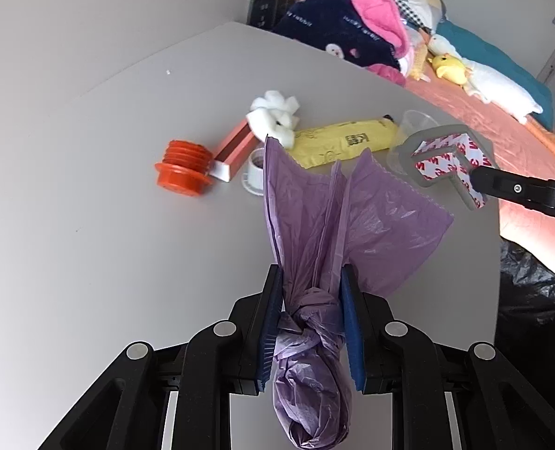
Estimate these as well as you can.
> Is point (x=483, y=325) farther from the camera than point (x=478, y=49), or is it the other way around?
Point (x=478, y=49).
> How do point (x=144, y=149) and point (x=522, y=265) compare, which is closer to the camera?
Point (x=144, y=149).
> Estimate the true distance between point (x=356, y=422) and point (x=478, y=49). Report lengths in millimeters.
~1978 millimetres.
